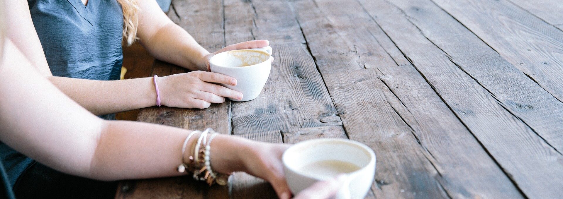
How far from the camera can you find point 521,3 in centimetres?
135

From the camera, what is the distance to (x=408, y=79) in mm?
879

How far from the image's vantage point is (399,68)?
3.08 feet

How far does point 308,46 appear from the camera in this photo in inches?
44.3

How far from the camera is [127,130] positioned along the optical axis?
615 mm

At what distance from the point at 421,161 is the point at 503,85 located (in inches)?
13.7

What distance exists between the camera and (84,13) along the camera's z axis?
0.99 m

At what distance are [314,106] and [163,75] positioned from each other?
1.39 ft

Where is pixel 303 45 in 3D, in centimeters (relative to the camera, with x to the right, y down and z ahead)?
(6, -15, 113)

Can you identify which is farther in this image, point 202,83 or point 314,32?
point 314,32

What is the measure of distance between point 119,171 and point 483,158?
1.76 feet

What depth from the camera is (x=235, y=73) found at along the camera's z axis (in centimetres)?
79

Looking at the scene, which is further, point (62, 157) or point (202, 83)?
point (202, 83)

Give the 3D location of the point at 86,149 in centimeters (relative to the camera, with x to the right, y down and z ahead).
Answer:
(-28, 7, 59)

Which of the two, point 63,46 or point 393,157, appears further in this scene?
point 63,46

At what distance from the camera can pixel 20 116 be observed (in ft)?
1.78

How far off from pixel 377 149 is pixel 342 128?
9 cm

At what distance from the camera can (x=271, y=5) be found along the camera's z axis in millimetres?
1524

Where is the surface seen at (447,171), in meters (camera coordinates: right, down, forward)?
(0.24, 0.10, 0.58)

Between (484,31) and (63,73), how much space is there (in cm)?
110

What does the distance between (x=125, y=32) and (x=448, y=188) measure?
945mm

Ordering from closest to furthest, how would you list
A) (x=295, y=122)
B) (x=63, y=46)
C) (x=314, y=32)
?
1. (x=295, y=122)
2. (x=63, y=46)
3. (x=314, y=32)

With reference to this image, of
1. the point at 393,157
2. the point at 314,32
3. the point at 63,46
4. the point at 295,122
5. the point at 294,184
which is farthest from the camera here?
the point at 314,32
